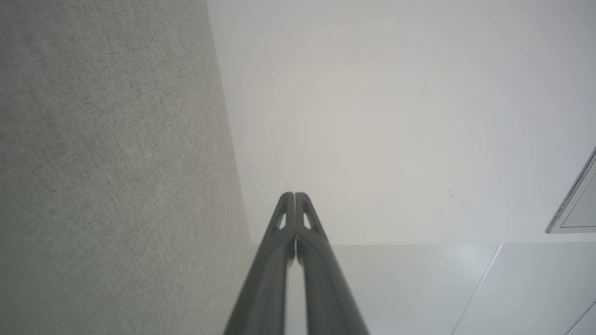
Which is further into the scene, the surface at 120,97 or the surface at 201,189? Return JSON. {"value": "surface at 201,189"}
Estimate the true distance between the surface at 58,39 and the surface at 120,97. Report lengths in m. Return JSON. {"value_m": 0.049}
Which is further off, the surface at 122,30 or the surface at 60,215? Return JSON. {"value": "surface at 122,30"}
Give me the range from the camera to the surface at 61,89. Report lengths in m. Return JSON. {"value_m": 0.123}
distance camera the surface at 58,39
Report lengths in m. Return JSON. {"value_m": 0.120}
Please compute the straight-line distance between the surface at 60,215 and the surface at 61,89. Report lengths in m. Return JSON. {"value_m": 0.072}
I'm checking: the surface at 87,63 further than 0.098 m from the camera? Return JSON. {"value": true}
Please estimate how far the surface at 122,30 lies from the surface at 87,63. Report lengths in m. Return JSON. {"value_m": 0.047}
